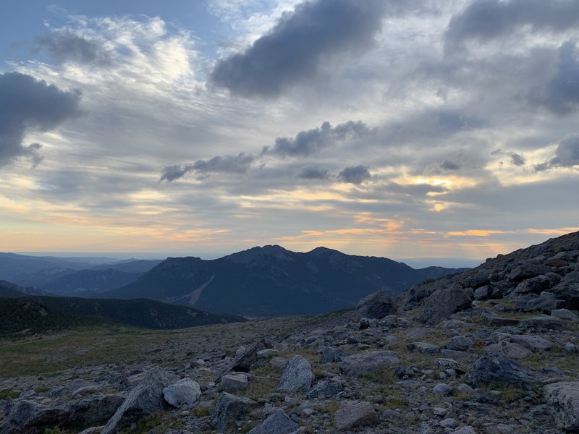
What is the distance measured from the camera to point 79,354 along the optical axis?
5350cm

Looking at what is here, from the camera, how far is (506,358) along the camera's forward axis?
12367 millimetres

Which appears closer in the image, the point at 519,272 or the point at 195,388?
the point at 195,388

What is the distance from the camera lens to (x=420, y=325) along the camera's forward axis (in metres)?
23.6

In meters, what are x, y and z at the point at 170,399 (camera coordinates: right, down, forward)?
(-4.15, 6.37, 13.12)

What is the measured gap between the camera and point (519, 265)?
34.7 metres

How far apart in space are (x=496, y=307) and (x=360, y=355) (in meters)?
13.5

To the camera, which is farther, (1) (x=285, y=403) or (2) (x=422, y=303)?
(2) (x=422, y=303)

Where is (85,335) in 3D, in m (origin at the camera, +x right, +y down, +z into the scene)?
(-39.47, 23.07, 73.00)

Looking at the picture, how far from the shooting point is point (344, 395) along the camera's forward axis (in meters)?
11.9

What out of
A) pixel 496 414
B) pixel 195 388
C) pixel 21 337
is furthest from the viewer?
pixel 21 337

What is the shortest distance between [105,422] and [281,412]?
7604 mm

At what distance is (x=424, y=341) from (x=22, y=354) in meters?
60.4

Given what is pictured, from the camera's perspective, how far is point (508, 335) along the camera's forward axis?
1689 cm

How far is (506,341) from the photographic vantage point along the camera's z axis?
15906 mm

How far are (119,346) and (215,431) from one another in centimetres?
5442

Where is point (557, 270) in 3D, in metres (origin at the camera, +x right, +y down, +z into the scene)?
(20.70, 4.11, 29.08)

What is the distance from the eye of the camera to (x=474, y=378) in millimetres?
11773

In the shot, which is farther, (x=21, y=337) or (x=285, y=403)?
(x=21, y=337)

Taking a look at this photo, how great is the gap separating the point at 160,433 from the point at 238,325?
6507cm

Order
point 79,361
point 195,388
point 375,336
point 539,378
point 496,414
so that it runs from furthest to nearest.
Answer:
1. point 79,361
2. point 375,336
3. point 195,388
4. point 539,378
5. point 496,414

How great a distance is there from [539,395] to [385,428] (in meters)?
4.70

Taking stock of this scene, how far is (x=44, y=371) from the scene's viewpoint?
141ft
